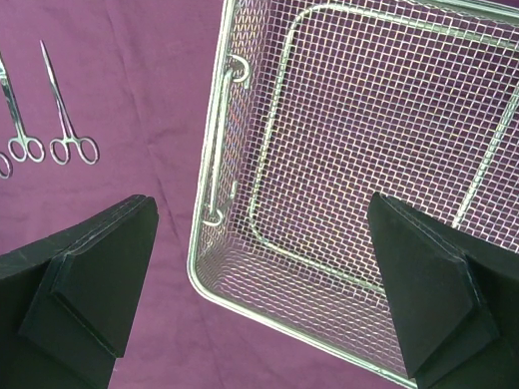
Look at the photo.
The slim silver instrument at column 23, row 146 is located 38.2 cm from the end effector's fingertips.
